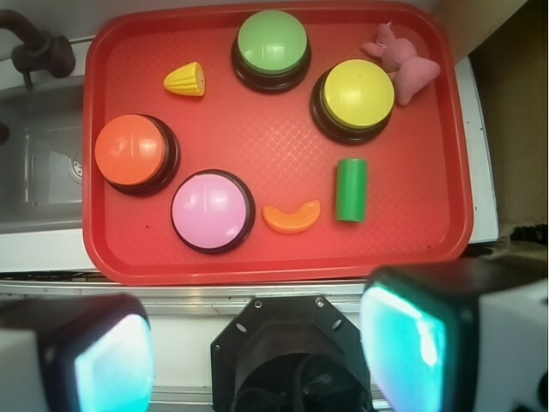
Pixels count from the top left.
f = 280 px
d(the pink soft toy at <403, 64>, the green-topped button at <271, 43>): 13.8 centimeters
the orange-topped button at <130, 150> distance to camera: 26.7 centimeters
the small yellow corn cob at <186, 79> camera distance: 28.8 centimeters
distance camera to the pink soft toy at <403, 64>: 28.1 centimeters
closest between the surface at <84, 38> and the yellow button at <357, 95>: The yellow button at <357, 95>
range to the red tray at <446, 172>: 29.7 centimeters
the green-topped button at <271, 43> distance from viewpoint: 27.4 centimeters
